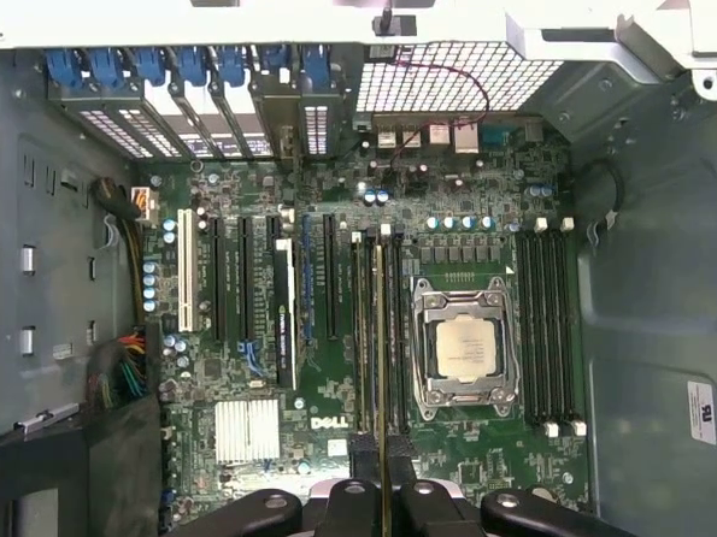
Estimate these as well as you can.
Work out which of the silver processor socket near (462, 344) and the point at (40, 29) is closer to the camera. The point at (40, 29).
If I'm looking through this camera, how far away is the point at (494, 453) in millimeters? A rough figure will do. 348 mm.
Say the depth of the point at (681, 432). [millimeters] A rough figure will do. 262 mm.
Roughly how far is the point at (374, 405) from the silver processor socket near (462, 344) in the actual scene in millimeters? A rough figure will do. 77 mm.
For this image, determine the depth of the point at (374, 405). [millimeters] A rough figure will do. 343 mm.
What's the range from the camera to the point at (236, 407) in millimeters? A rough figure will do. 330 mm.
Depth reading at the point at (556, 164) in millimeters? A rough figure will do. 368 mm.
